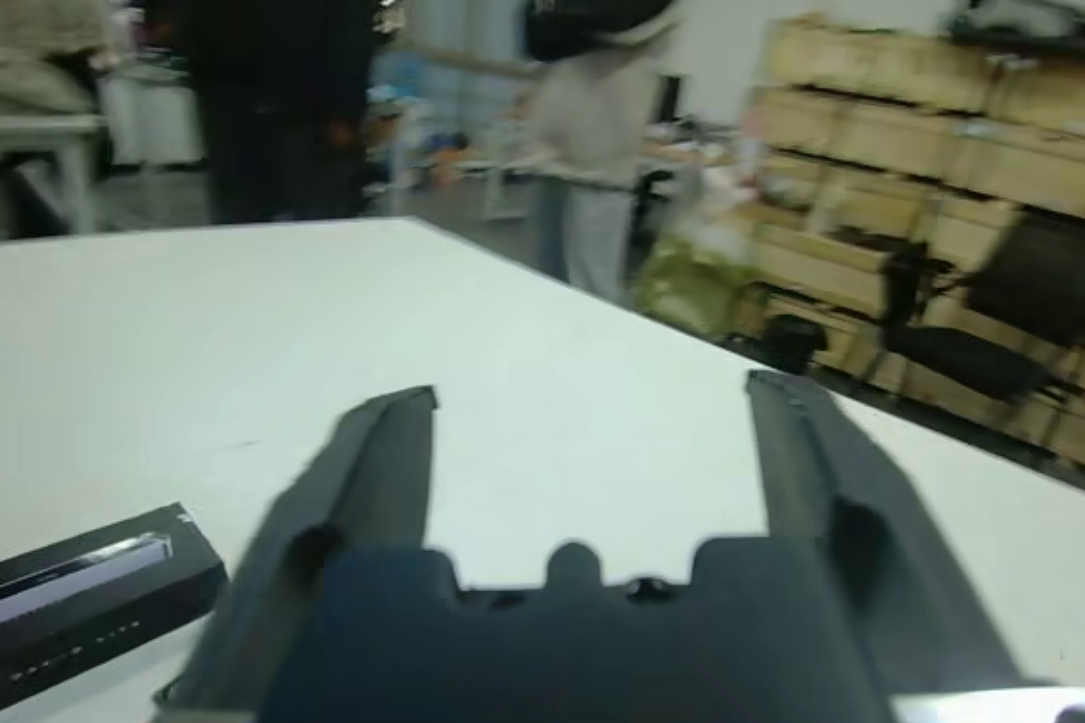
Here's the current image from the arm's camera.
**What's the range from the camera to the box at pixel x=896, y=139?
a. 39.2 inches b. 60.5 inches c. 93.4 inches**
c.

